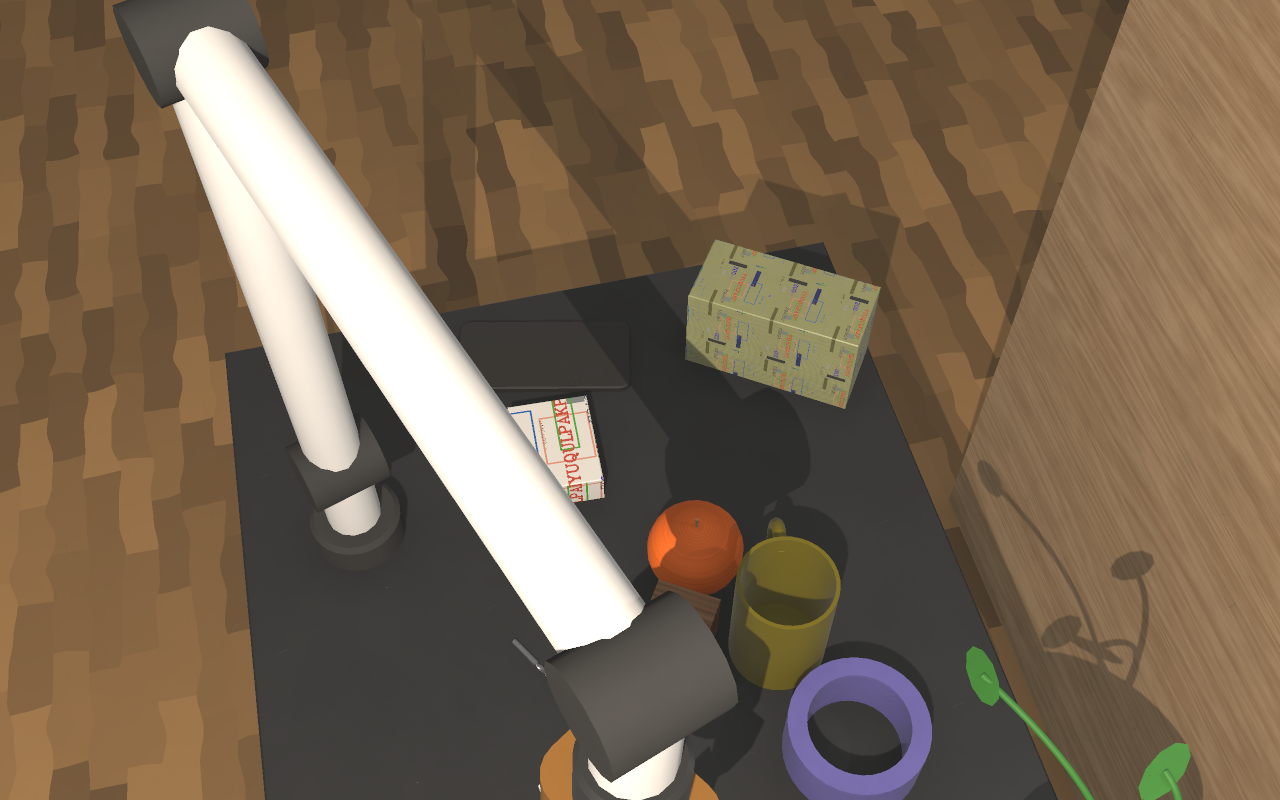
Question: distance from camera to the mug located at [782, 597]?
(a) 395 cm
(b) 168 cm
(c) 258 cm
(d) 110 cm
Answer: (d) 110 cm

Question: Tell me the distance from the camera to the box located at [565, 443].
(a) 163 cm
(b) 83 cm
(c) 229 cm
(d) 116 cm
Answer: (d) 116 cm

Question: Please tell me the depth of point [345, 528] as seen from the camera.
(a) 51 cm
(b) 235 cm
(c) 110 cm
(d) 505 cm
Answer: (c) 110 cm

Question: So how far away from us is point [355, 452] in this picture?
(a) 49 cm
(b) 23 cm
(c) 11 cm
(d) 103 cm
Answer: (d) 103 cm

